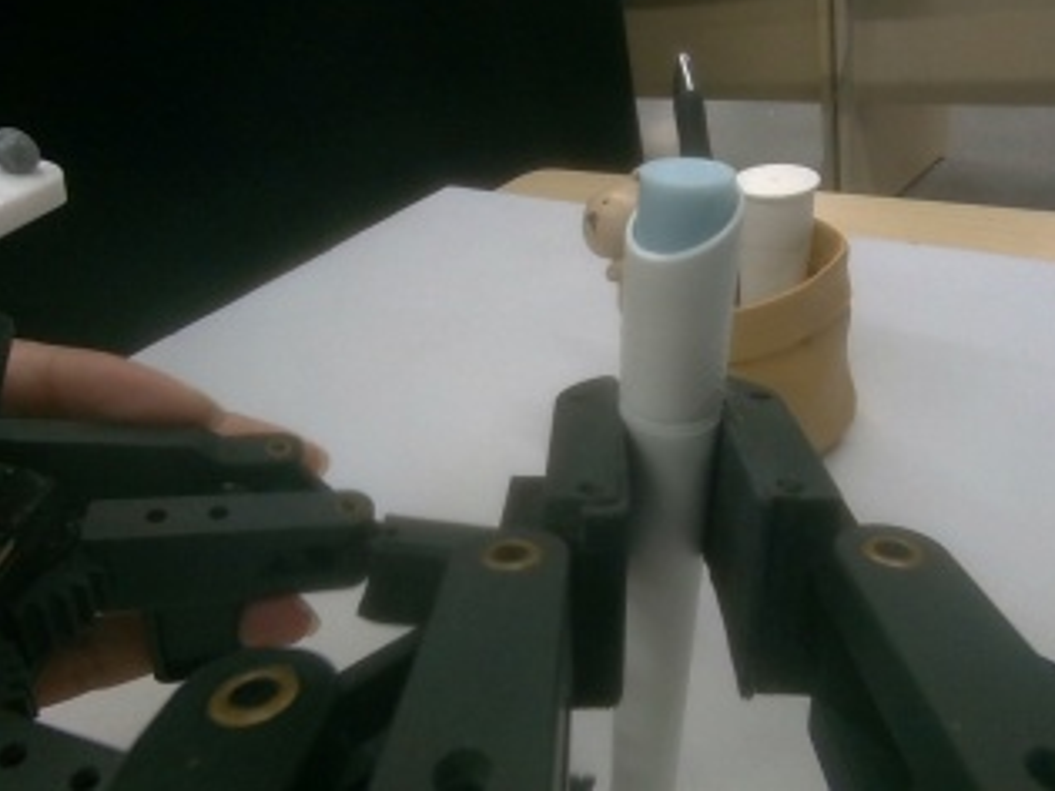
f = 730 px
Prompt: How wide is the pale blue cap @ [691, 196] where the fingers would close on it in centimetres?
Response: About 1.0 cm

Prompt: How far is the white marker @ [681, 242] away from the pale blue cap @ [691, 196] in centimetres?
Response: About 0.5 cm

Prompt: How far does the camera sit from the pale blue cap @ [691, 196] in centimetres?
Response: About 7.1 cm

